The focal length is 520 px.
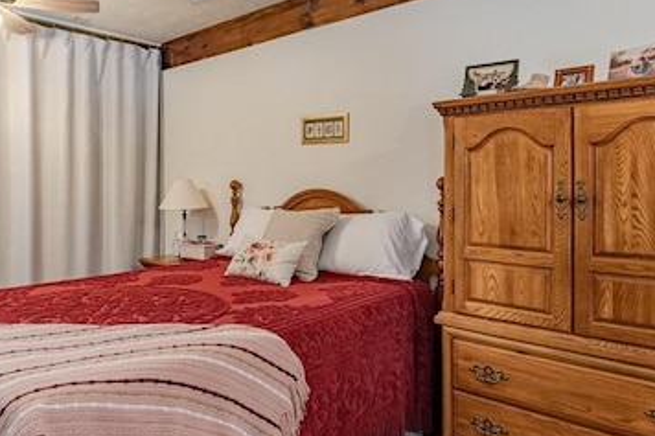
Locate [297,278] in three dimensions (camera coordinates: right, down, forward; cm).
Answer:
(-18, 31, 278)

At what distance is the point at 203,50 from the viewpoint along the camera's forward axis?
4129 millimetres

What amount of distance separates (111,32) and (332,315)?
3183mm

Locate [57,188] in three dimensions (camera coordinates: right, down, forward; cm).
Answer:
(-213, -23, 385)

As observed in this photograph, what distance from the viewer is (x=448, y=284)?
2448mm

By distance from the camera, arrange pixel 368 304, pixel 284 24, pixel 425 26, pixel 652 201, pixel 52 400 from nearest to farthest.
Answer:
pixel 52 400 < pixel 652 201 < pixel 368 304 < pixel 425 26 < pixel 284 24

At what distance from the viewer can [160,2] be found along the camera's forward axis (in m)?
3.37

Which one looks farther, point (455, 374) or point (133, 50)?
point (133, 50)

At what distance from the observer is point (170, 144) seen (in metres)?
4.49

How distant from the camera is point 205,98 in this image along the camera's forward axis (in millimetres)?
4152

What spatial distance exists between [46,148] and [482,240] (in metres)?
3.25

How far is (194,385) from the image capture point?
1535 millimetres

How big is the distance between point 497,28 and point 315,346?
1844 millimetres

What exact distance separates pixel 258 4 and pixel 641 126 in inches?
98.6

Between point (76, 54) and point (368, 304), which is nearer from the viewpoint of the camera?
point (368, 304)

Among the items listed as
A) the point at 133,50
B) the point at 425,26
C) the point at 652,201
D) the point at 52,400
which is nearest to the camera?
the point at 52,400

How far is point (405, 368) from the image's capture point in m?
2.56

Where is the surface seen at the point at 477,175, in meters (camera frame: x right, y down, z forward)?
(0.61, -0.19, 2.34)

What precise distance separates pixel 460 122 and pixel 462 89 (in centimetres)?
51

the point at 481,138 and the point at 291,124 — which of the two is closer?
the point at 481,138

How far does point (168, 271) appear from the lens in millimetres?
2983

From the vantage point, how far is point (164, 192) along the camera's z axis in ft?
15.0

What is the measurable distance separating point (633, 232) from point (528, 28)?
1.16m
